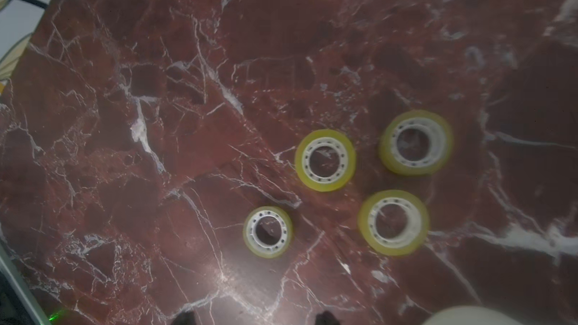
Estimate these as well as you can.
will need to grip the tape roll located at [332, 139], how wide is it
A) 22 mm
B) 102 mm
C) 219 mm
D) 47 mm
D)

